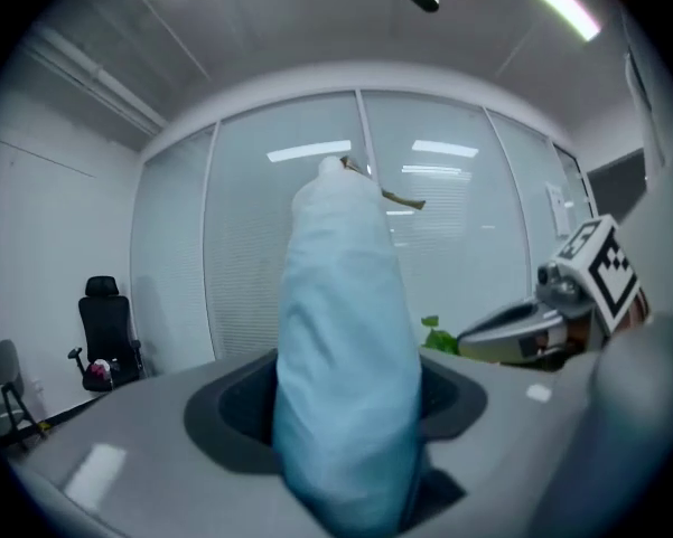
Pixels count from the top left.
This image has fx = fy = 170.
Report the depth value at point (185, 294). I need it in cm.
91.0
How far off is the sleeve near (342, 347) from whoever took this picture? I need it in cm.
7.2
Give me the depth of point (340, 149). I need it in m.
0.866
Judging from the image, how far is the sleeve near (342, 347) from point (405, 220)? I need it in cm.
90.2
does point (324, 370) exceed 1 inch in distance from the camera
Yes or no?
Yes
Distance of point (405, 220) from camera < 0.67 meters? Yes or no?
No
